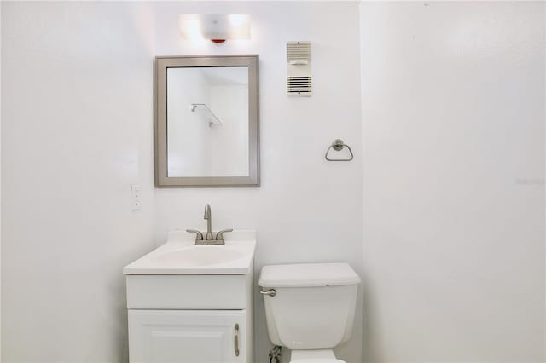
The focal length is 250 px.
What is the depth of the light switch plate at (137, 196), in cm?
122.4
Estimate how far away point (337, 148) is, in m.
1.44
